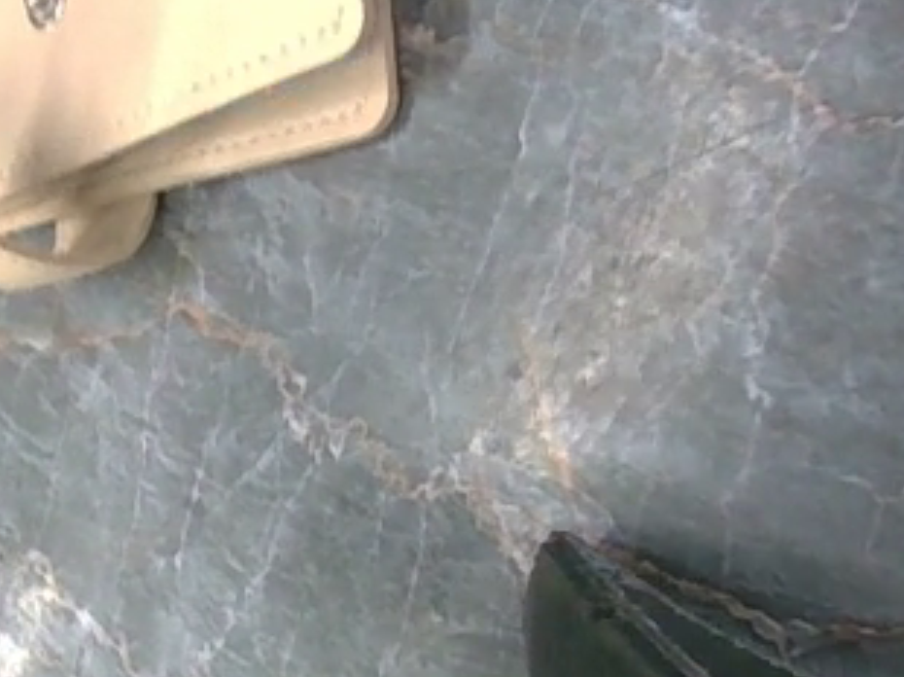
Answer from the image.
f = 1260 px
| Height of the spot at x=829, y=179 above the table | 0 mm |
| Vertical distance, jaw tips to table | 28 mm |
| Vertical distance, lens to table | 147 mm |
